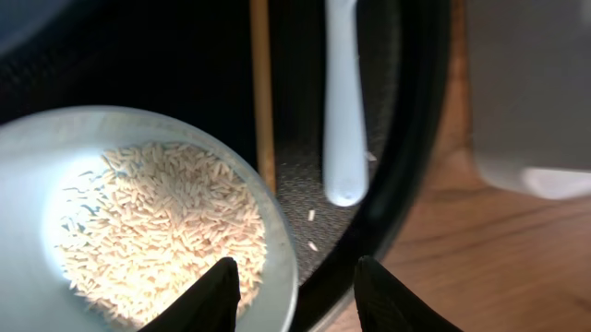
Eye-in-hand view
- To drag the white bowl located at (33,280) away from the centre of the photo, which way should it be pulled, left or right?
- Left.
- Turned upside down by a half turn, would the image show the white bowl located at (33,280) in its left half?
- No.
